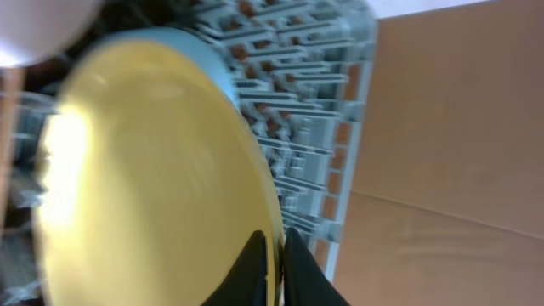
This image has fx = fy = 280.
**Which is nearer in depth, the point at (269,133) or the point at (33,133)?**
the point at (33,133)

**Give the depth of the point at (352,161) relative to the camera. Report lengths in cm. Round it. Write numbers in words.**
forty-one centimetres

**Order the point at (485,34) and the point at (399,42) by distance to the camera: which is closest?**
the point at (485,34)

